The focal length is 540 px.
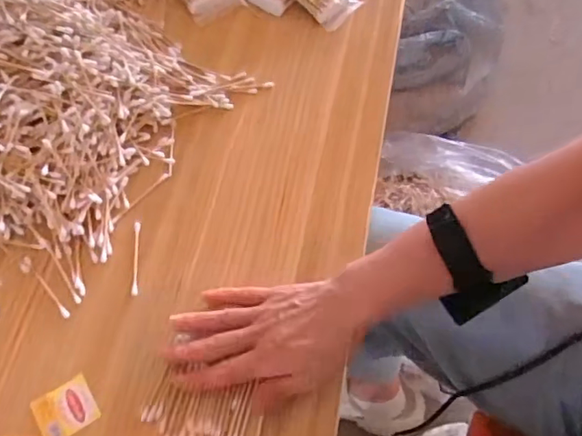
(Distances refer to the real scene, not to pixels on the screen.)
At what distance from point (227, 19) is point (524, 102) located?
144.4 cm

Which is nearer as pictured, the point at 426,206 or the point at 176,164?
the point at 176,164

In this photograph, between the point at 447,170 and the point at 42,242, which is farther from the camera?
the point at 447,170

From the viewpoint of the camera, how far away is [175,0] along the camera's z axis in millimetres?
695

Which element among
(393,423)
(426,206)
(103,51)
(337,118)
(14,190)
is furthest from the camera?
(426,206)

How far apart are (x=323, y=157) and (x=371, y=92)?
0.116 metres

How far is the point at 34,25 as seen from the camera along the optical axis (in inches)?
21.81

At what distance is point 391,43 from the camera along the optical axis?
0.695 meters

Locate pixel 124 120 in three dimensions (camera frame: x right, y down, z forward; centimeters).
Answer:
(-17.6, -10.3, 58.7)

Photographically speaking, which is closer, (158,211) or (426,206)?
(158,211)

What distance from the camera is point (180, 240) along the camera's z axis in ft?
1.782

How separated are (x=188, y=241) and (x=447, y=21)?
966mm

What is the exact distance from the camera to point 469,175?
1.057 meters

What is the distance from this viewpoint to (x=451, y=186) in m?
1.110

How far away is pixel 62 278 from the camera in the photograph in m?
0.520

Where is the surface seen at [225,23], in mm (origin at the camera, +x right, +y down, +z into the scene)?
(-82, -248, 696)

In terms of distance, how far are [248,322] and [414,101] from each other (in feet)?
2.993

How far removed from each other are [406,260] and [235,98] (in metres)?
0.313

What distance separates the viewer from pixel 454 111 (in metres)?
1.248

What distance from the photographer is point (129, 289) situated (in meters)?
0.513

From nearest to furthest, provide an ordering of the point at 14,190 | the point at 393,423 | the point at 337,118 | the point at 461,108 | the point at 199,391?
the point at 199,391 → the point at 14,190 → the point at 337,118 → the point at 393,423 → the point at 461,108

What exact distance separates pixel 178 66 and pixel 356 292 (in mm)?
372

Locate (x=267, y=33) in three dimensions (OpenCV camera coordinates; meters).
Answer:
(-0.030, -0.240, 0.703)
